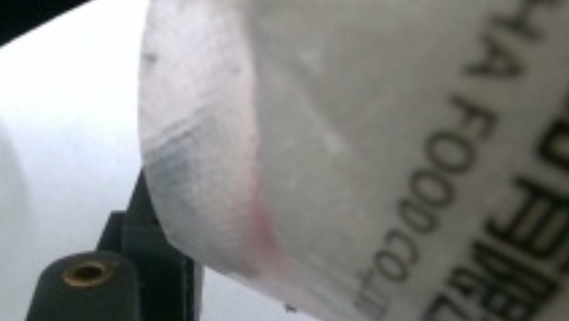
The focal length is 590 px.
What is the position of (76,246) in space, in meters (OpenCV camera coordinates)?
(-0.096, 0.040, 0.263)

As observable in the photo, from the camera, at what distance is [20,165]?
0.300m

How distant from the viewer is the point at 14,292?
0.253 meters

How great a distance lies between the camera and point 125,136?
299 mm

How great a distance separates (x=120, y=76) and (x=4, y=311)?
0.468 ft

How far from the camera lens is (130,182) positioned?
0.281 m

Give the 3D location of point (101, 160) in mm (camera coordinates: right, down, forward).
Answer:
(-94, 0, 293)

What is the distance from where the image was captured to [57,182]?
28.9 centimetres

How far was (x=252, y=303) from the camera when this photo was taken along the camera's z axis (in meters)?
0.233

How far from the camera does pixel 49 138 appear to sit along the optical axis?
0.308m

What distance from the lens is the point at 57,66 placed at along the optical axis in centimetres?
34.5
